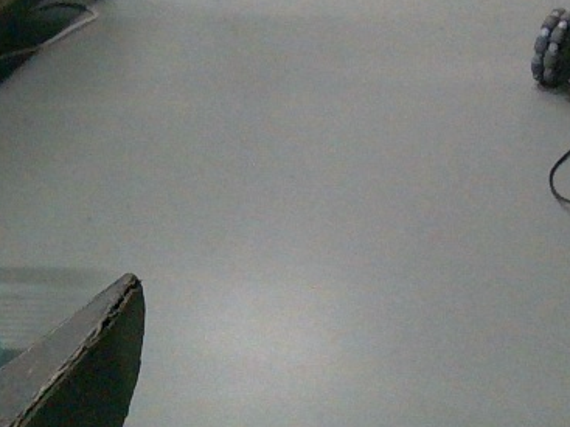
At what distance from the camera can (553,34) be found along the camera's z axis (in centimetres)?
110.7

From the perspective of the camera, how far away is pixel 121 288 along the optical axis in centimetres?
9.6

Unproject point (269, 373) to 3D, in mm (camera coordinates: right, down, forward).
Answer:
(-16, 179, 719)

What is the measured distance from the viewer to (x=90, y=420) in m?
0.087

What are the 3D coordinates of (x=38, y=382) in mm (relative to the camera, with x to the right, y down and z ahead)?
(-29, 20, 78)

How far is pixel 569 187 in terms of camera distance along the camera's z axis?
928 mm

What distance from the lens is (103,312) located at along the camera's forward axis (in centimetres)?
9.0

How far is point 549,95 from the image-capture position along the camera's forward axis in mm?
1166

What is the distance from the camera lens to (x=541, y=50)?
1.151 m

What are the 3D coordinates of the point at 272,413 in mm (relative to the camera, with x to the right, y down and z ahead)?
(-11, 211, 678)

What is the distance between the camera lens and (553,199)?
2.985ft

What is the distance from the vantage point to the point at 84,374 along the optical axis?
0.084 meters
